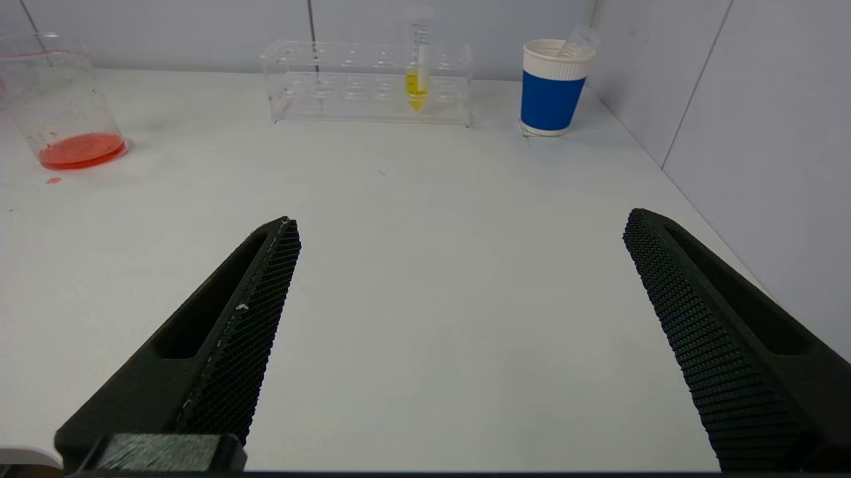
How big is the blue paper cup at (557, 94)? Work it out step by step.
Actual size ~ 11.1 cm
Endpoints: (555, 135), (560, 40)
Apparent size = sqrt((560 - 555)**2 + (135 - 40)**2) = 95 px
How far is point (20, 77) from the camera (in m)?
0.35
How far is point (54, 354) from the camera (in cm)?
24.9
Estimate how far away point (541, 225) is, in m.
0.37
